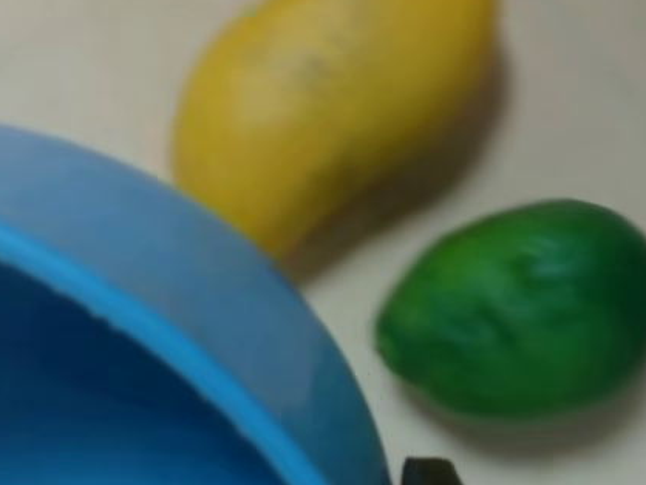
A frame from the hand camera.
Estimate the camera's range to the point at (367, 178).
Answer:
Looking through the camera, the point at (367, 178) is about 27.6 cm away.
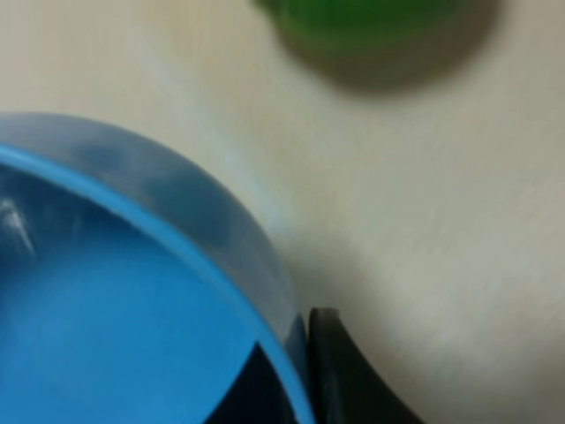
Estimate the camera's range to the point at (548, 392).
Answer:
Looking through the camera, the point at (548, 392) is about 21.4 cm away.
